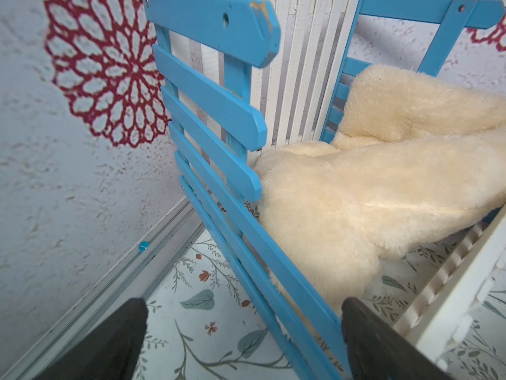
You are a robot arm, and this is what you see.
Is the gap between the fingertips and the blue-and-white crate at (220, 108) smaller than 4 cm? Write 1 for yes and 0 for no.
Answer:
0
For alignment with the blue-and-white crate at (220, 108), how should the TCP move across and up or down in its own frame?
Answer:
left 1.7 cm / up 7.0 cm
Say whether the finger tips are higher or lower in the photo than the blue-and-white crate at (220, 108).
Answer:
lower
